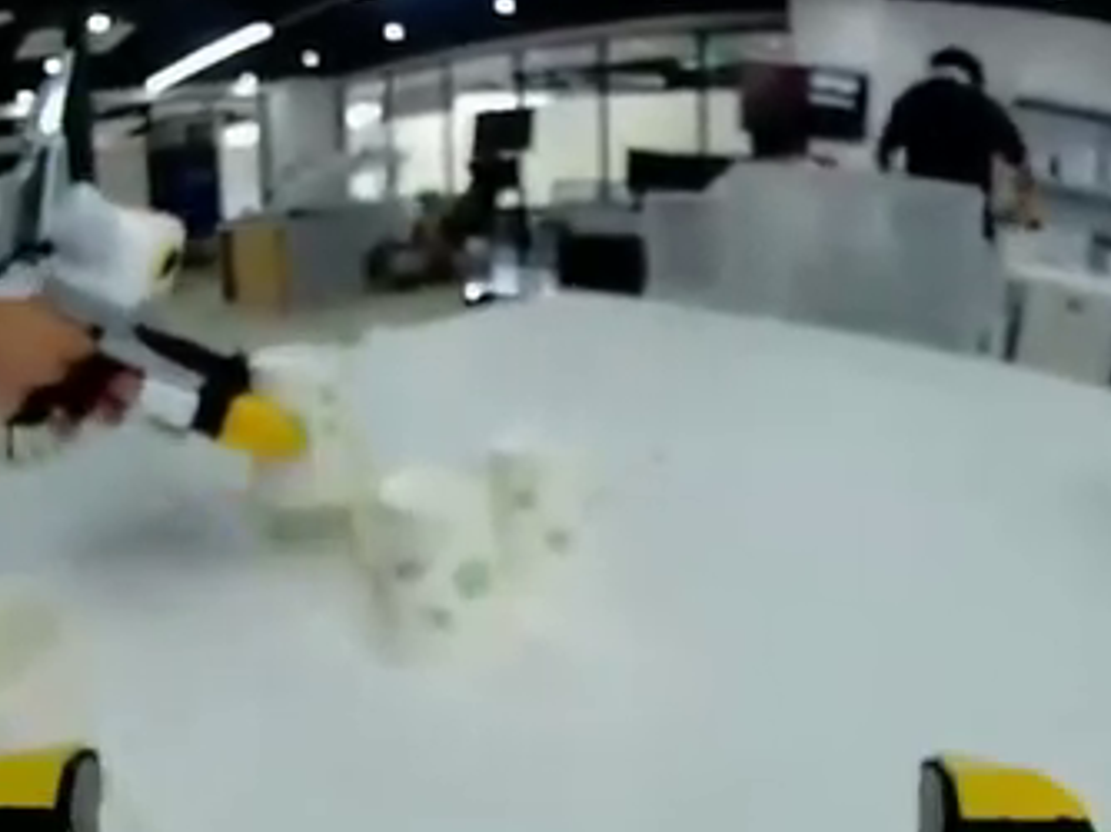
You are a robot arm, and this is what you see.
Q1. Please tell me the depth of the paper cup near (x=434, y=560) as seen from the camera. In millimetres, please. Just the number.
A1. 307

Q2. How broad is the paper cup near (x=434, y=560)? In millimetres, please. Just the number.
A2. 60

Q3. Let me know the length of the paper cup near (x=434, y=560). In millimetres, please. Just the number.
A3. 86

